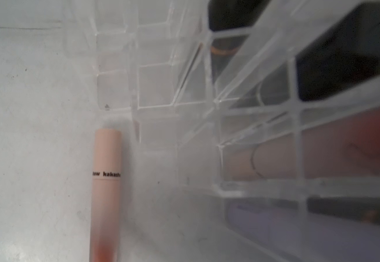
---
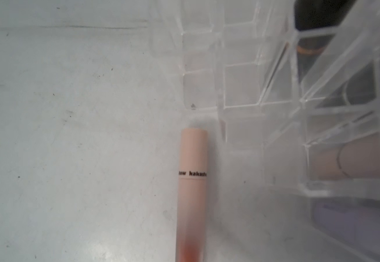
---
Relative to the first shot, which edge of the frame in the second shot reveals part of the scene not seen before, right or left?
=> Left.
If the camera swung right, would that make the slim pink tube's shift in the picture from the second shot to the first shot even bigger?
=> Yes.
